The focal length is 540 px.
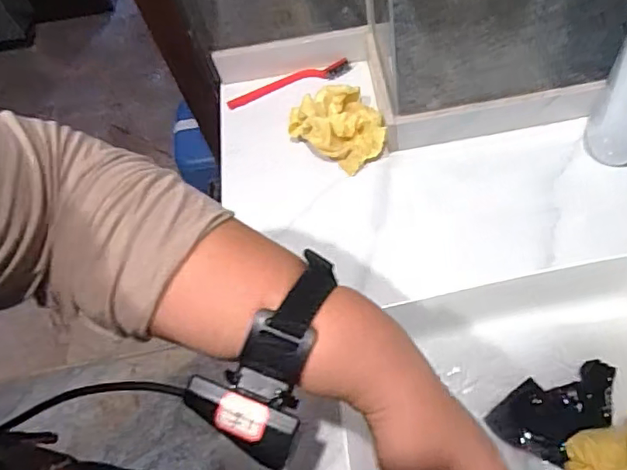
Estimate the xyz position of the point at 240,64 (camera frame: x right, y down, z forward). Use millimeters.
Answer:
(-92, -222, 694)

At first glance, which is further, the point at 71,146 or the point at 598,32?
the point at 598,32

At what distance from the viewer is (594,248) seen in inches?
20.25

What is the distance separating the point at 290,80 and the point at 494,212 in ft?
1.041

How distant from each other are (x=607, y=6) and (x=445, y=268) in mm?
311

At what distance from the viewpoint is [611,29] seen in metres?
0.500

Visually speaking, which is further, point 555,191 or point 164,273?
point 555,191

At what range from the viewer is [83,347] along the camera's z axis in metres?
1.432

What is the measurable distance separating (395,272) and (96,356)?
109.5cm

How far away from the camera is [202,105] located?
73.3 cm

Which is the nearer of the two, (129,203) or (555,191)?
(129,203)

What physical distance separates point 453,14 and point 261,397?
0.367 meters

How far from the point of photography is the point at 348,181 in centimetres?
60.5

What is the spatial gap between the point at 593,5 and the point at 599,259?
0.255m

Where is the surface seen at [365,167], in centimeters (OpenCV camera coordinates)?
(6.0, -7.9, 61.1)

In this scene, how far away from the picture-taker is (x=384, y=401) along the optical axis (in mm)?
307

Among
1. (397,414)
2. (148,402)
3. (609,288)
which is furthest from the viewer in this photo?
(148,402)

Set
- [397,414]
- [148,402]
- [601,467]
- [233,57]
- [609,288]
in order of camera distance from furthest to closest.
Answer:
1. [148,402]
2. [233,57]
3. [609,288]
4. [601,467]
5. [397,414]

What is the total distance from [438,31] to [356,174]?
188mm

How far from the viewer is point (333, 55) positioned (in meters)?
0.689

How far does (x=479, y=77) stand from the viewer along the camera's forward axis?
544 mm

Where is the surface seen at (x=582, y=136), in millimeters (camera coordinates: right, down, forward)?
(312, -113, 579)

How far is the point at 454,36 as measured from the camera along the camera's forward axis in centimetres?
49.7
